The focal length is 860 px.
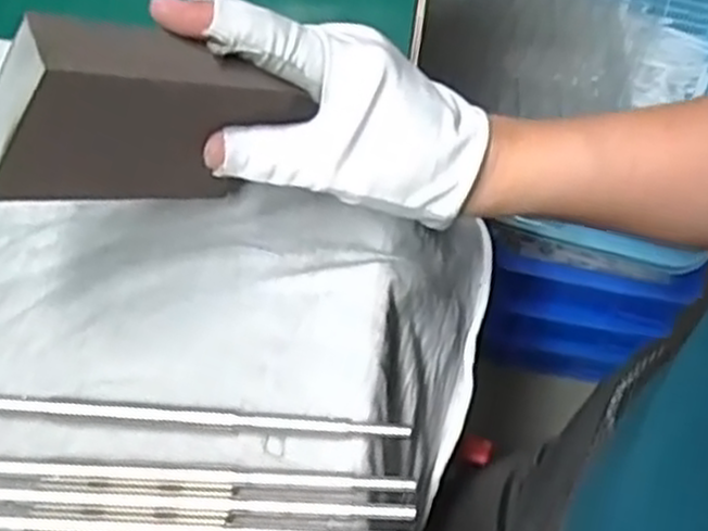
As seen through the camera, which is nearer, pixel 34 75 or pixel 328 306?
pixel 34 75

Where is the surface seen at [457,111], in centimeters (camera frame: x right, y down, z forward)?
(4.3, -6.4, 35.3)

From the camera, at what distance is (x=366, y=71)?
0.33 metres

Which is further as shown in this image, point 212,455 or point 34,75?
point 212,455

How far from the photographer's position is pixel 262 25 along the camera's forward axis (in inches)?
12.02

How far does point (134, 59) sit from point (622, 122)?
0.672 feet

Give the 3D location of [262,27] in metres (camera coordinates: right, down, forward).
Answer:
(-0.032, -0.084, 0.305)

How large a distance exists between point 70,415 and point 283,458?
0.283ft

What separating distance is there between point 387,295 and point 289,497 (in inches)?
3.64

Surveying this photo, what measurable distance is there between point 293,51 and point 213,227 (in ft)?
0.33

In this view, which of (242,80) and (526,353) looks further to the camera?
(526,353)

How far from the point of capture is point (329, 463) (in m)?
0.34

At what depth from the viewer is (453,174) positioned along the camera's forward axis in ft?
1.14

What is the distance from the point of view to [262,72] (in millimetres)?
315

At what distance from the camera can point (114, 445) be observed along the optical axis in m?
0.34

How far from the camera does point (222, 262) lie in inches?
14.45

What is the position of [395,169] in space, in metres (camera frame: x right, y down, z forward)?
(0.017, -0.038, 0.339)

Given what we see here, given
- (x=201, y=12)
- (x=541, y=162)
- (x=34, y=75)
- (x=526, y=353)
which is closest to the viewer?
(x=34, y=75)

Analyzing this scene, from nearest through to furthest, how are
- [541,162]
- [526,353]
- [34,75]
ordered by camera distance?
1. [34,75]
2. [541,162]
3. [526,353]

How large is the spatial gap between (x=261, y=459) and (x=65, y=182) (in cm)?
12.9

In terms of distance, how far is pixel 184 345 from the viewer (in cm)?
36.0

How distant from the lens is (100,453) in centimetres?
34.3
